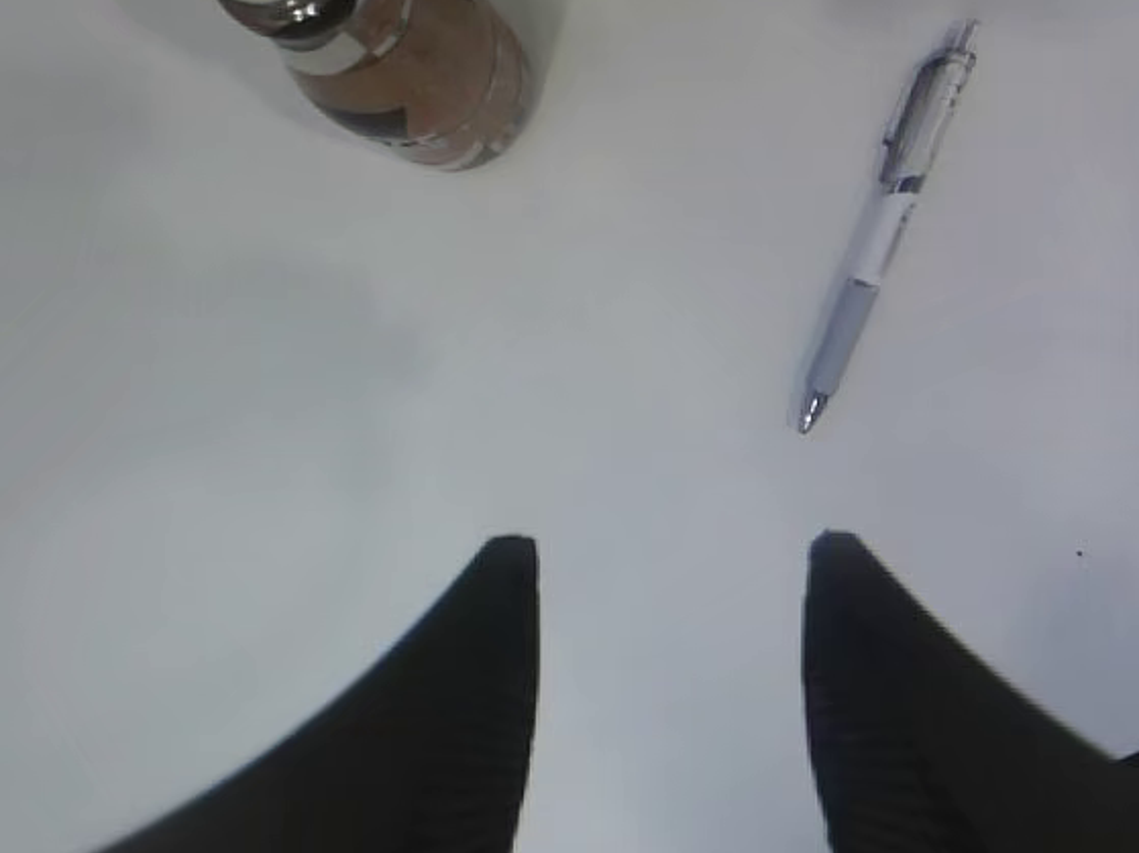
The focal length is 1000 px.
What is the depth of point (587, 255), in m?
0.356
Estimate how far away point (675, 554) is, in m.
0.357
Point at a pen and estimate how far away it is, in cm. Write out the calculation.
Pixel: (917, 133)
Edges: (803, 402), (963, 23)
Span in the image = sqrt((963 - 803)^2 + (402 - 23)^2) = 411 px
Actual span: about 13.9 cm
Distance from the camera = focal length * actual span / span in the image = 1000 * 13.9 / 411 = 33.8 cm
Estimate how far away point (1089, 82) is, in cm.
33.9
